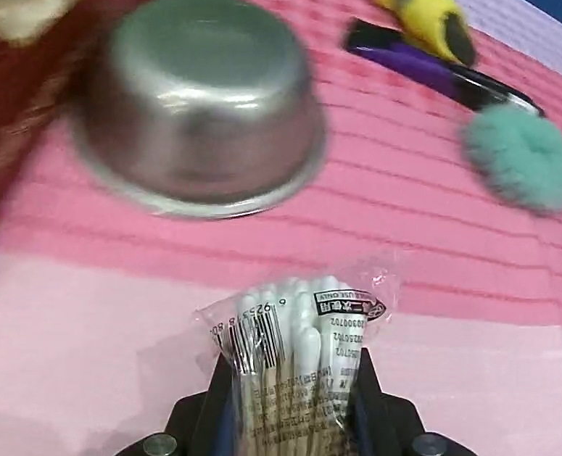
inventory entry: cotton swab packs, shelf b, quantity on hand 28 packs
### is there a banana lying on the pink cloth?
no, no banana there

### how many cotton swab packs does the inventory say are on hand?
28 packs

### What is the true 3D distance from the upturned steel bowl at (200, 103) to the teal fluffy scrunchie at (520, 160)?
From the upturned steel bowl at (200, 103) to the teal fluffy scrunchie at (520, 160) it is 18.3 cm.

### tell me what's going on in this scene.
a gripper is holding a clear plastic pack of cotton swabs over a pink striped cloth. a shiny metal bowl sits upside down on the cloth, and off to the right there's a fluffy teal ring, a black and purple item and something yellow and black. a dark red object is partly visible at the left edge.

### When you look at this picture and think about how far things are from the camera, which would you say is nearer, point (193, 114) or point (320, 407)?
Checking point (193, 114) against point (320, 407), the one with less depth is point (320, 407).

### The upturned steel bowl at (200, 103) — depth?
By my estimate, the upturned steel bowl at (200, 103) is 16.0 cm from the camera.

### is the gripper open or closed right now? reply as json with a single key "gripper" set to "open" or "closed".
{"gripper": "closed"}

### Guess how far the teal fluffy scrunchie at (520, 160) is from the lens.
The distance from the camera to the teal fluffy scrunchie at (520, 160) is 23.1 cm.

